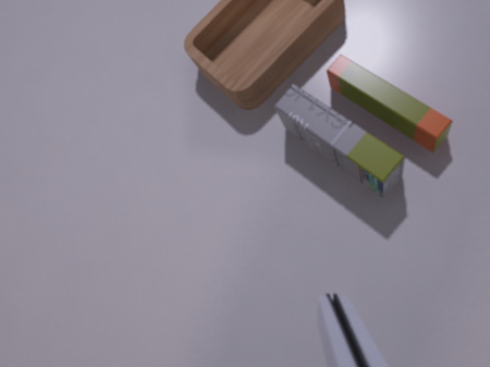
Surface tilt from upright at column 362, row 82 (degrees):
89
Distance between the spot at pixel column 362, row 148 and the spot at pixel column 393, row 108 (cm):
3.2
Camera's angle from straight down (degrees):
24
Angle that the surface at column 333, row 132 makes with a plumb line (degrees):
90
